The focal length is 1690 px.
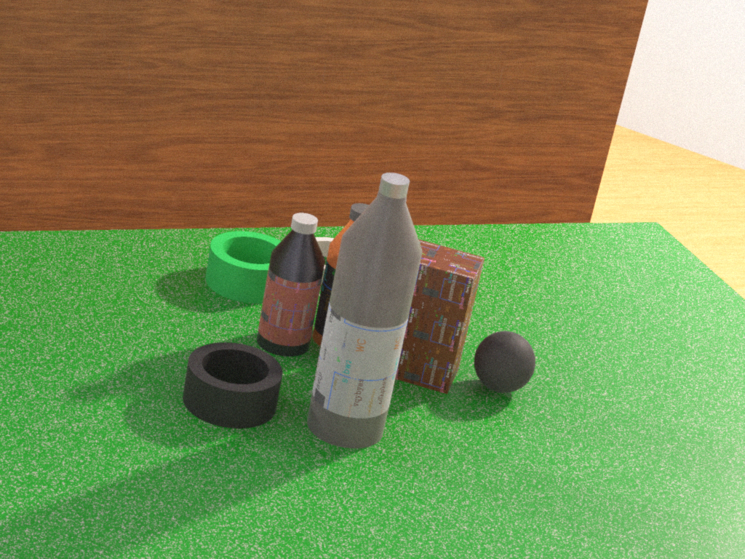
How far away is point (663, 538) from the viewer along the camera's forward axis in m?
1.832

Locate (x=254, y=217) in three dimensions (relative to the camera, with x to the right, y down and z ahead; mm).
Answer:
(-179, -94, 2556)

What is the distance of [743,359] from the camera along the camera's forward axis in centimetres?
224.8

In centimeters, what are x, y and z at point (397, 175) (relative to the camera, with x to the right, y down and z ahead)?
(2.7, -11.0, 178.9)

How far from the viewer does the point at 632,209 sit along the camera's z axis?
480.5 cm

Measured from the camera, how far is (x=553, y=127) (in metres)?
2.690

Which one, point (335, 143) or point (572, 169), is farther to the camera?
point (572, 169)

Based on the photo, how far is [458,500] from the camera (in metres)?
1.827

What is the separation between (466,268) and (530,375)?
0.161 meters

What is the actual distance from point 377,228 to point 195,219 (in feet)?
2.588

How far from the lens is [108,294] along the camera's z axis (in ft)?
6.870

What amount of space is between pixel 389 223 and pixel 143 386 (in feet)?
1.179

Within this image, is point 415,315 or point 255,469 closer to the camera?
point 255,469

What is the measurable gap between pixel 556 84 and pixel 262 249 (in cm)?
67.7

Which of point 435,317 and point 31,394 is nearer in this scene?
point 31,394

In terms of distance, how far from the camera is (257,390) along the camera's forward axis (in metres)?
1.861

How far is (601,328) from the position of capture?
2254 millimetres
